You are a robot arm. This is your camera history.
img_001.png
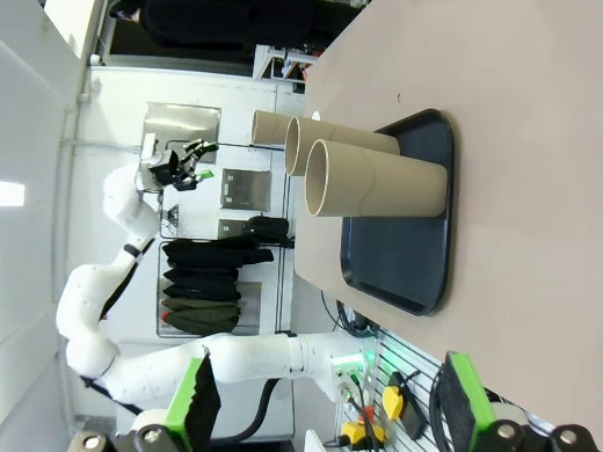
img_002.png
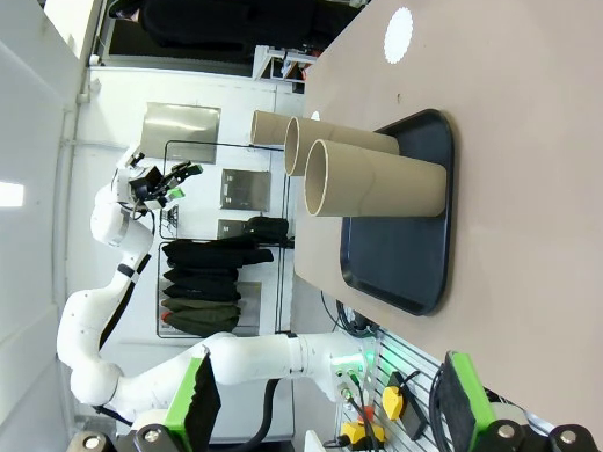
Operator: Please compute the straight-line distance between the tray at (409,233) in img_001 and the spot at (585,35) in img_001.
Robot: 0.35 metres
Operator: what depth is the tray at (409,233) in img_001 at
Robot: 0.56 metres
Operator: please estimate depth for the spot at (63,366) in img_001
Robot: 3.82 metres
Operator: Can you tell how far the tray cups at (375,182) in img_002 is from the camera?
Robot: 0.44 metres
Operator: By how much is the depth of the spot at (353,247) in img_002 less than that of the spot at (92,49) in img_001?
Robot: 3.21 metres
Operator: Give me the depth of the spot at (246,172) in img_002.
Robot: 4.26 metres
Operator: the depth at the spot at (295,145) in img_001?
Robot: 0.63 metres
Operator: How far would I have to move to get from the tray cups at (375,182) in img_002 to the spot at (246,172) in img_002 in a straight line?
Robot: 3.90 metres
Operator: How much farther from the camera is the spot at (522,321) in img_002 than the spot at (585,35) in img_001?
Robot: 0.07 metres
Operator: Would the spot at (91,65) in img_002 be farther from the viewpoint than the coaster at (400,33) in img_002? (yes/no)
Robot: yes
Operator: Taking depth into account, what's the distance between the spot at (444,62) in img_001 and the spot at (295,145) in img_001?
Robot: 0.25 metres
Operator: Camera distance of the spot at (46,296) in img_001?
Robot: 3.50 metres
